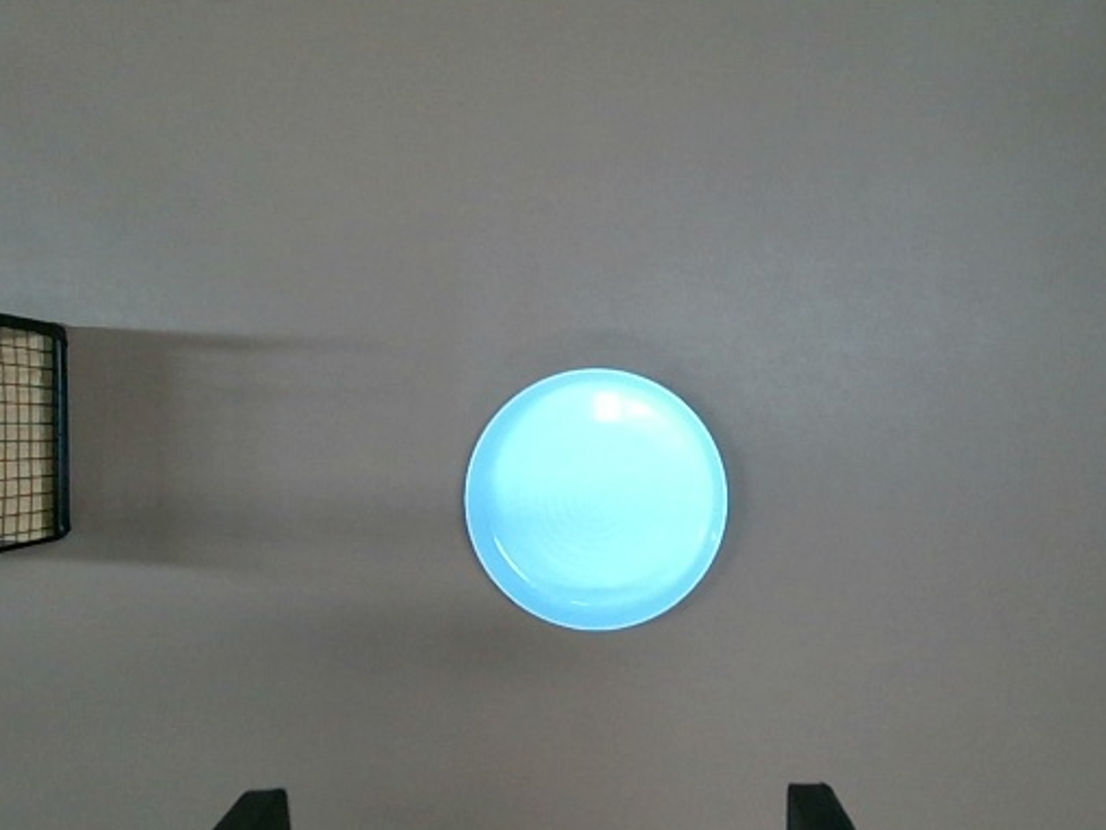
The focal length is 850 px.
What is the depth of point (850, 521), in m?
0.602
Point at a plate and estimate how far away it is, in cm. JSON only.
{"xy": [595, 499], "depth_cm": 60.7}
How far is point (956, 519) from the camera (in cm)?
59.7
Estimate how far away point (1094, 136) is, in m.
0.568
